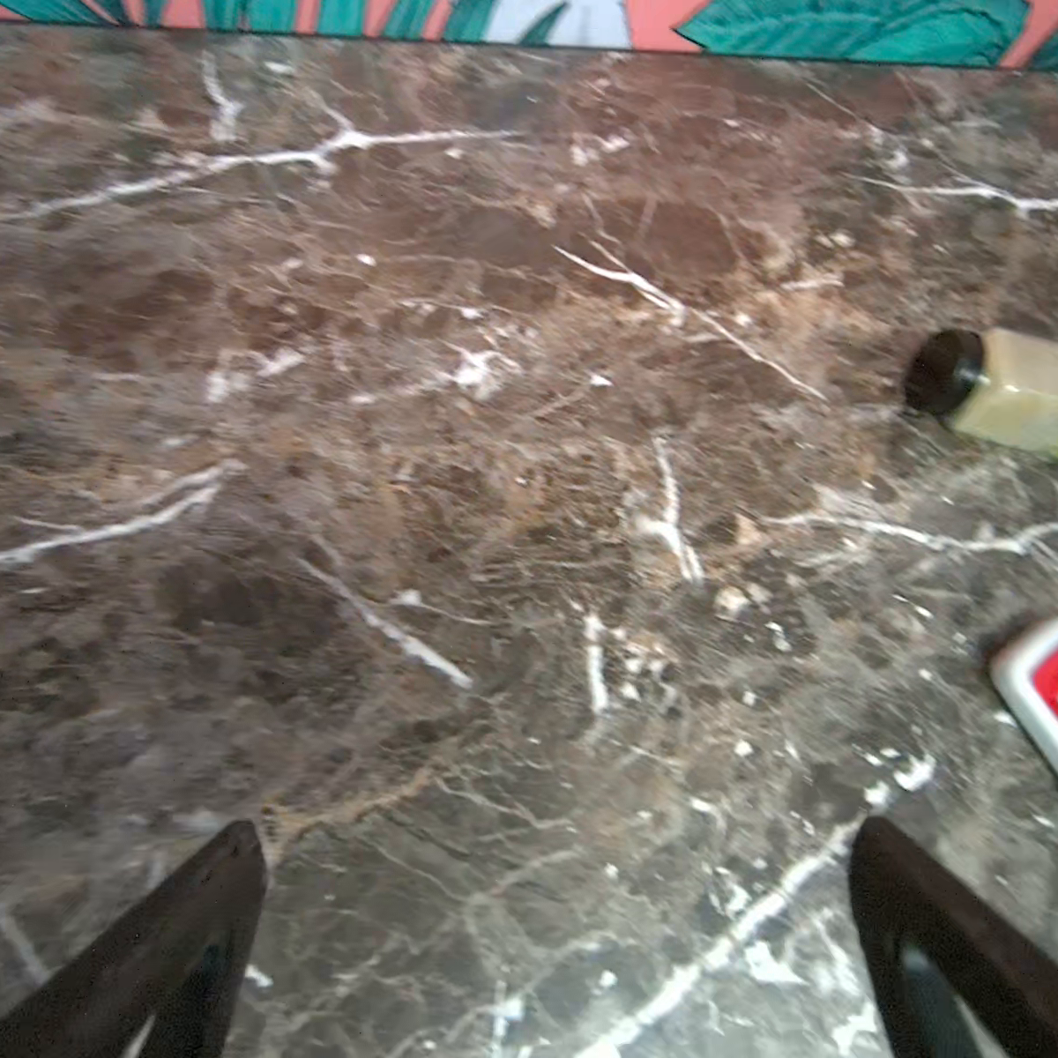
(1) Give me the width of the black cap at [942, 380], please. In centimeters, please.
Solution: ~3.4 centimeters.
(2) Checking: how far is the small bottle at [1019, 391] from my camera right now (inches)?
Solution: ~11.9 inches.
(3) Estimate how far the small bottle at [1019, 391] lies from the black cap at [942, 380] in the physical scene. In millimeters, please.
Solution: ~35 millimeters.
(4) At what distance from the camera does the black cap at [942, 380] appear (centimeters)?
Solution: ~31.4 centimeters.
